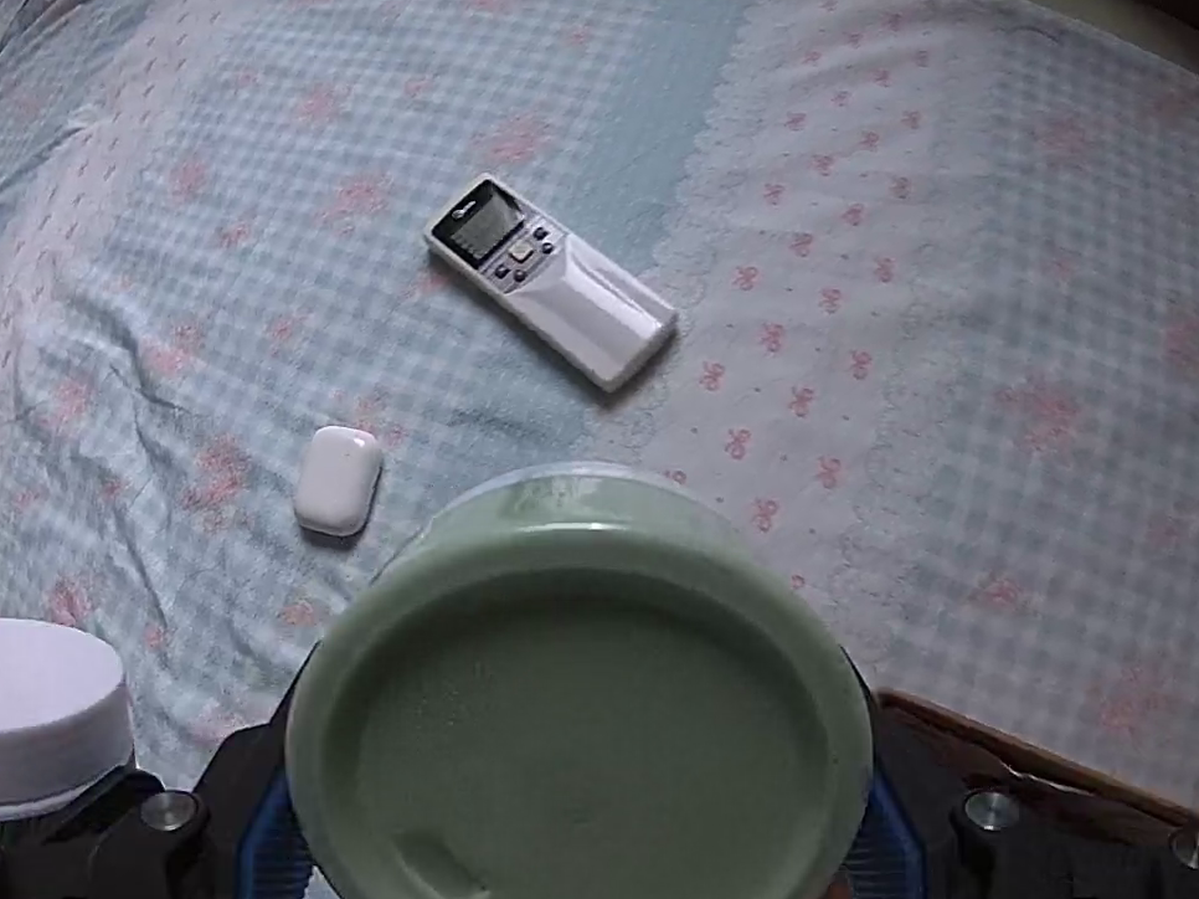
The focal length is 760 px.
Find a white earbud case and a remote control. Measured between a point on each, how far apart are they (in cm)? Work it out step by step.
White earbud case: pixel (338, 481), depth ~ 39.6 cm
Remote control: pixel (551, 282), depth ~ 40.6 cm
Difference across the image ~ 15.7 cm
Depth difference = 40.6 - 39.6 = 1.0 cm
Total distance = sqrt(difference across the image**2 + depth difference**2) = sqrt(15.7**2 + 1.0**2) = 15.7 cm
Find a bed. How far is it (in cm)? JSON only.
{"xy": [1008, 311], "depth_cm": 36.9}
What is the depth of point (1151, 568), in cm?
31.3
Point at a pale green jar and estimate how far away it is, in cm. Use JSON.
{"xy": [574, 733], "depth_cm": 7.7}
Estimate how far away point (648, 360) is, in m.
0.40
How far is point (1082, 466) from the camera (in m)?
0.34
